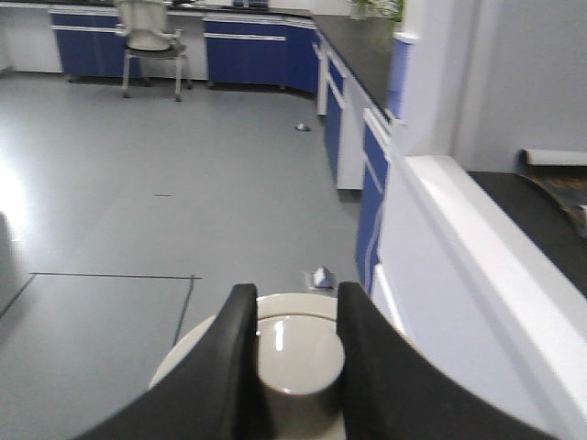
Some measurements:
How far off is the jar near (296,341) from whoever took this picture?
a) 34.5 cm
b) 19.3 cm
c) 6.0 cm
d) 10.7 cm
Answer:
d
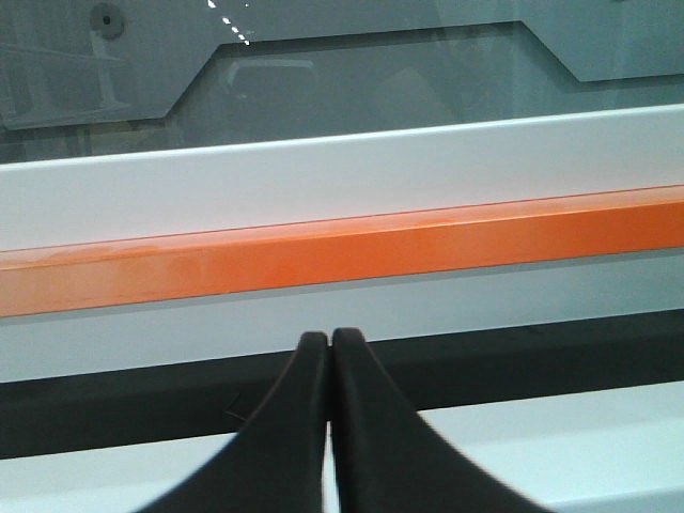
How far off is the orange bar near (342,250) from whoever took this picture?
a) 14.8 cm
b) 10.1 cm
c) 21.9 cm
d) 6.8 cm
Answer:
c
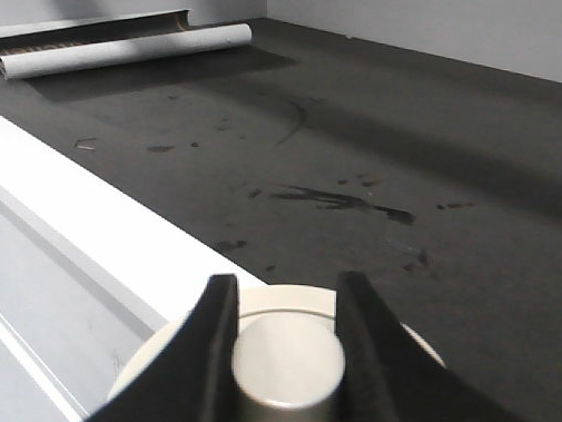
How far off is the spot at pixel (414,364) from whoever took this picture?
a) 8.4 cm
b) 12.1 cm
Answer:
a
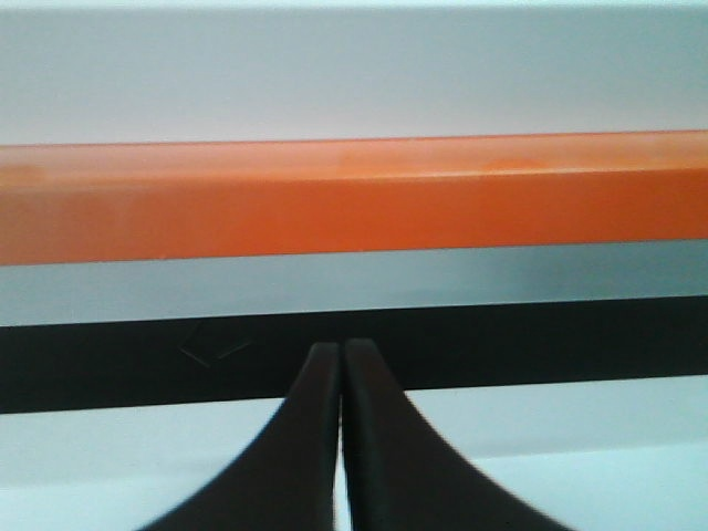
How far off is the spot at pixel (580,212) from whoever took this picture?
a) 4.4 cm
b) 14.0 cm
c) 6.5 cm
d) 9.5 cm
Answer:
b
